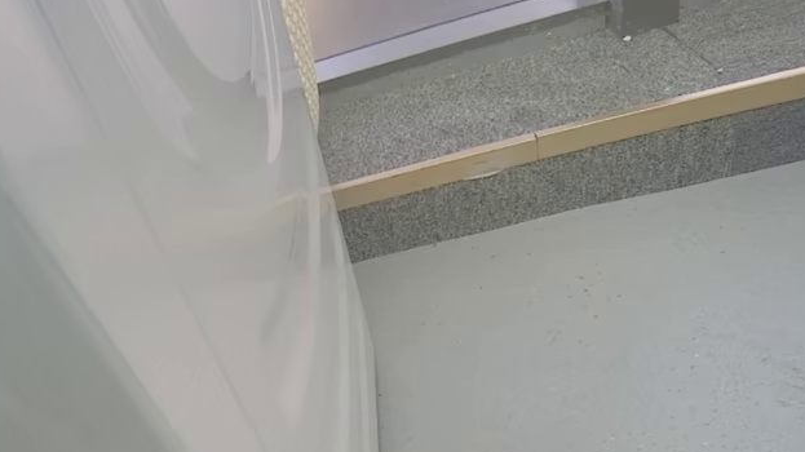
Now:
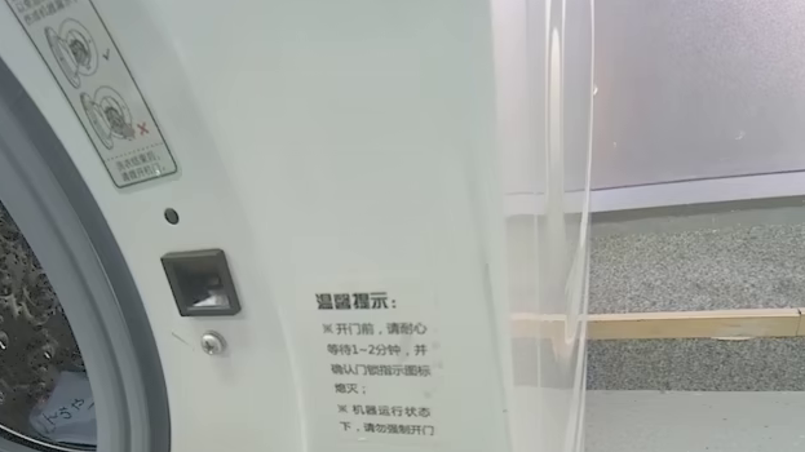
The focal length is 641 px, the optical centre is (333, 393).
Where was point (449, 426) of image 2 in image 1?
out of view
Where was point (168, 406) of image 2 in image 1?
out of view
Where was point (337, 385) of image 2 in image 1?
out of view
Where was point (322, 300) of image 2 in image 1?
out of view
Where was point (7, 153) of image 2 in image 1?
out of view
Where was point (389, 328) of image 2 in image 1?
out of view
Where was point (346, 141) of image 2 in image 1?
out of view
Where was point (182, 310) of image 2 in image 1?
out of view
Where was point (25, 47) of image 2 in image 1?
out of view
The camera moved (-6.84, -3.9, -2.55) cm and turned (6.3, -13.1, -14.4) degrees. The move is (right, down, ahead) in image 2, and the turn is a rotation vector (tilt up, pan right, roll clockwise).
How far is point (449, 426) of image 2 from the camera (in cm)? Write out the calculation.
In image 1: out of view, so can't triangulate
Depth ≈ 17.2 cm
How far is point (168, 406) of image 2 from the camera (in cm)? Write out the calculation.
In image 1: out of view, so can't triangulate
Depth ≈ 23.7 cm
